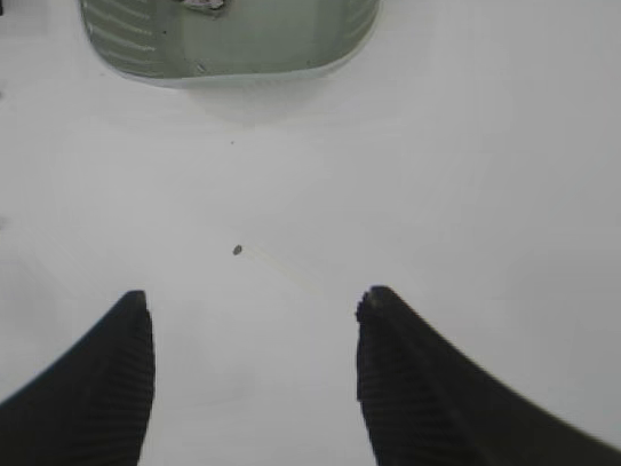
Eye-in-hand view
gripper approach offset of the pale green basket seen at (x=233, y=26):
27 centimetres
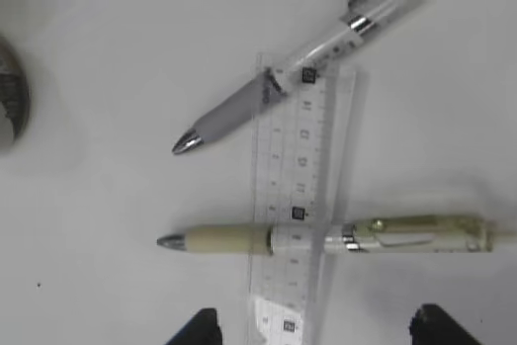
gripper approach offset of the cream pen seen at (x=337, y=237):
8 centimetres
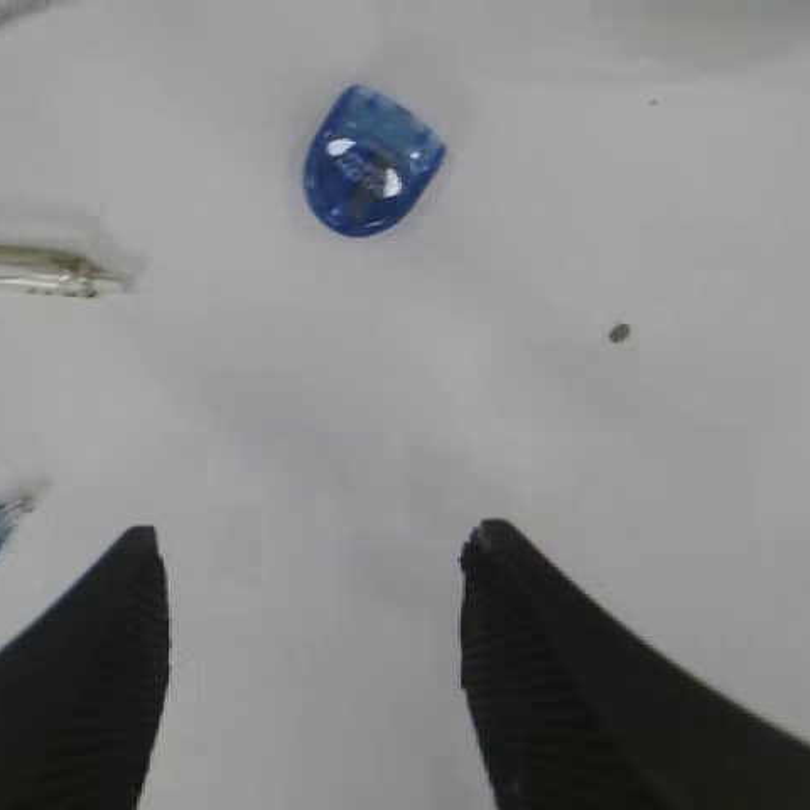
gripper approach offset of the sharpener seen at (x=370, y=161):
15 centimetres
